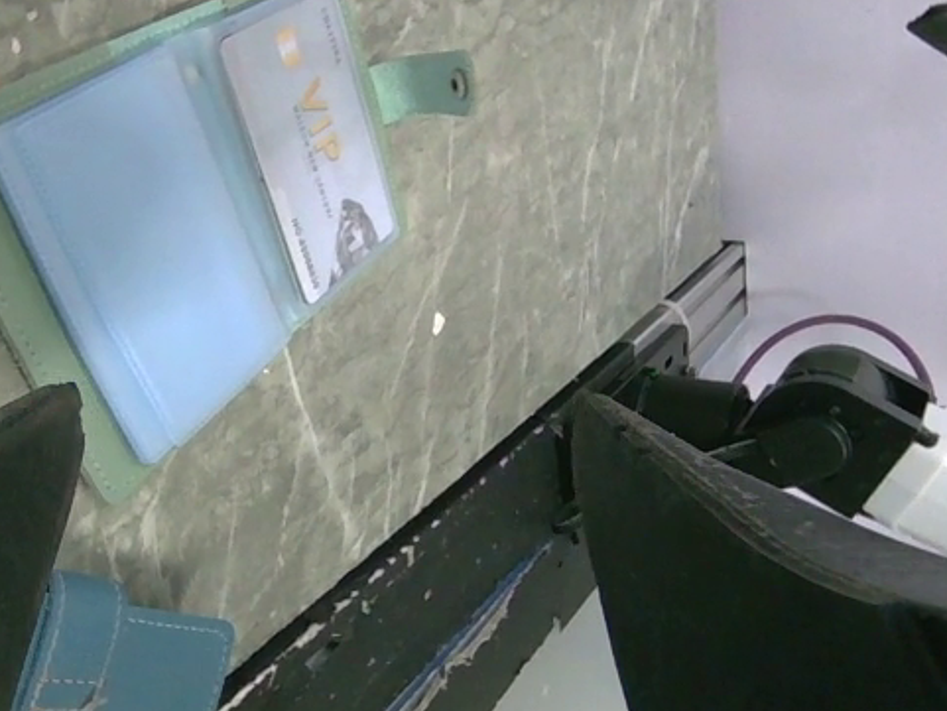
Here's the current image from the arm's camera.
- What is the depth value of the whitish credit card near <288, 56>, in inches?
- It's roughly 10.1 in from the lens.
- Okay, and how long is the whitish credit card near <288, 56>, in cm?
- I make the whitish credit card near <288, 56> about 8.6 cm.
